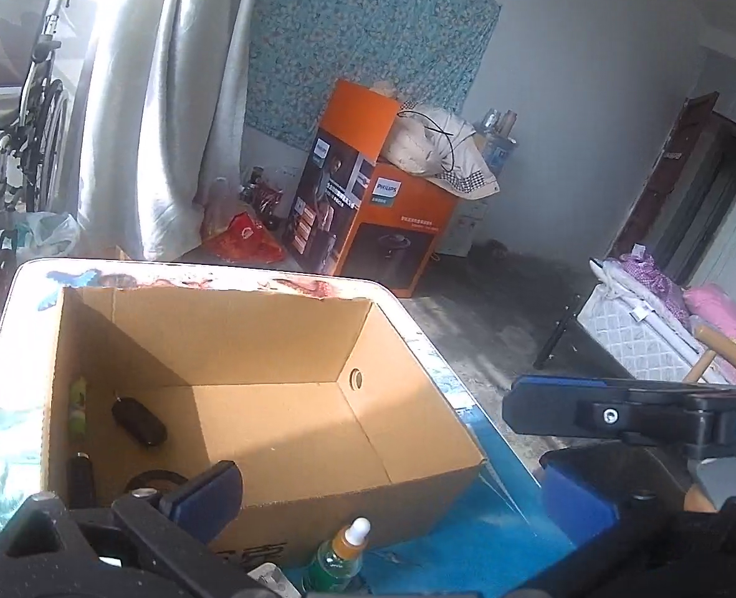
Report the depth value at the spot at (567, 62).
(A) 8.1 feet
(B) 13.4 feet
A
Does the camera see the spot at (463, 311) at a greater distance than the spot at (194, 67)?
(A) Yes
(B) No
A
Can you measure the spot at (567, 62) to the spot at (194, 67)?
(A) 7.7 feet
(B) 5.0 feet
A
